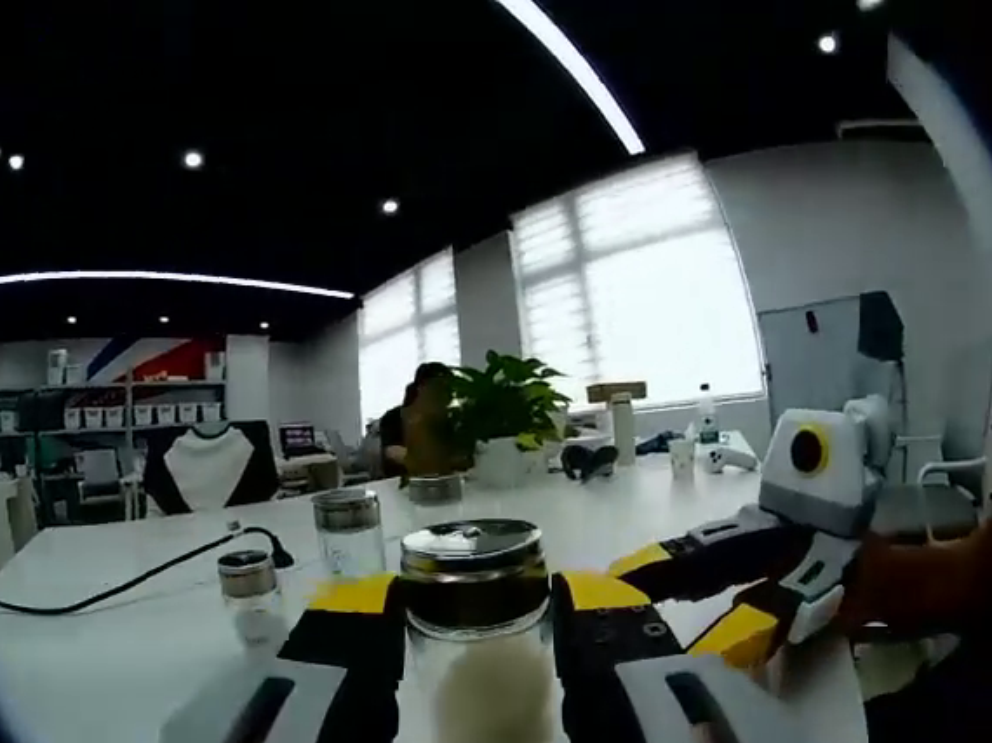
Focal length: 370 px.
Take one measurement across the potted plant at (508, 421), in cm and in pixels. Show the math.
Actual size ~ 31.7 cm
Edges: (450, 410), (560, 431)
Size in pixels = sqrt((560 - 450)**2 + (431 - 410)**2) = 112 px
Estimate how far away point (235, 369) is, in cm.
418.4
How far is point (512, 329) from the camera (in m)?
2.879
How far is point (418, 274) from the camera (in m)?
3.636
